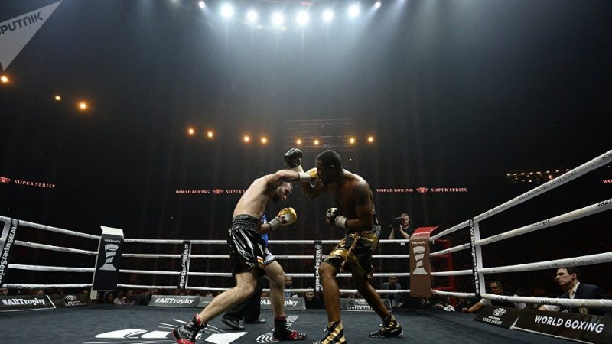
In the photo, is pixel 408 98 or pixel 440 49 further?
pixel 408 98

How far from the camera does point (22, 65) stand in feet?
33.4

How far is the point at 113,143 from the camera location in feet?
46.2

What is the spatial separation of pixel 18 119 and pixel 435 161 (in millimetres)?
16943

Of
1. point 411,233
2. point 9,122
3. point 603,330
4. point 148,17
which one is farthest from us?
point 9,122

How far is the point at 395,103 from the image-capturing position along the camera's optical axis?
13.4m

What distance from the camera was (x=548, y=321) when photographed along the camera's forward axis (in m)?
2.32

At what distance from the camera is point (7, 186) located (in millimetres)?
12945

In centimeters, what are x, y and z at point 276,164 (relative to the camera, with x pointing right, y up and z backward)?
(-138, 34, -1523)

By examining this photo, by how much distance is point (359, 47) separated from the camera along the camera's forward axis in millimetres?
11328

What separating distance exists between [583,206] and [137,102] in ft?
58.6

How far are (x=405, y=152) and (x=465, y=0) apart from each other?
702 cm

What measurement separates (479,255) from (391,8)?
9.37m

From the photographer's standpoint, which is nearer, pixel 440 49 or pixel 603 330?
pixel 603 330

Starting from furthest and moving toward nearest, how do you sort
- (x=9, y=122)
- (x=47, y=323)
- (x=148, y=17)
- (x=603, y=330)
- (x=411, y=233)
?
(x=9, y=122) → (x=148, y=17) → (x=411, y=233) → (x=47, y=323) → (x=603, y=330)

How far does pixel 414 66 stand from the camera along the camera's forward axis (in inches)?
446

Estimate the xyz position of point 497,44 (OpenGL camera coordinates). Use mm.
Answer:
(5795, 3852, -9859)

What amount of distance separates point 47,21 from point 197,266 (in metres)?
9.11

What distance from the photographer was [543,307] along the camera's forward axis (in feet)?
14.6

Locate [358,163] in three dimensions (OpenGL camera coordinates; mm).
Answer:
(2426, 407, -15094)

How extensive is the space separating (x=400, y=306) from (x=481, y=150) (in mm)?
12214

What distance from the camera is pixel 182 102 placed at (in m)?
13.2
